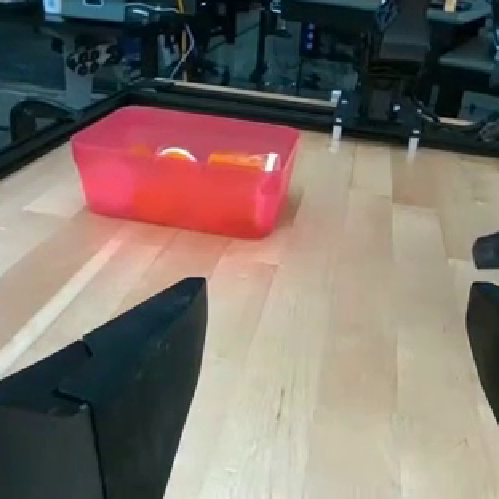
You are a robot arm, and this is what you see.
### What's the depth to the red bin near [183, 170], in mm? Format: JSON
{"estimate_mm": 415}

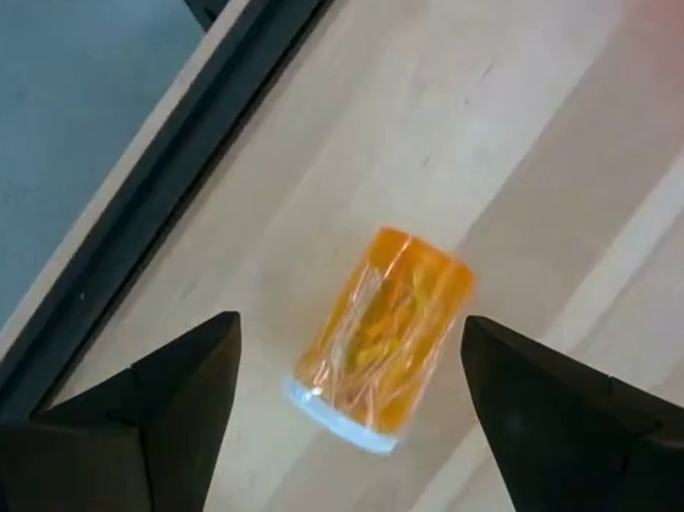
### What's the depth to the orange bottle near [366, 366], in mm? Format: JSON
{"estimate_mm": 149}

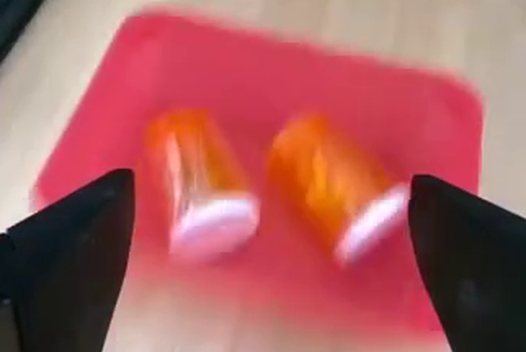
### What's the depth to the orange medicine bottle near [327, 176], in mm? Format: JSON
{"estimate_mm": 252}

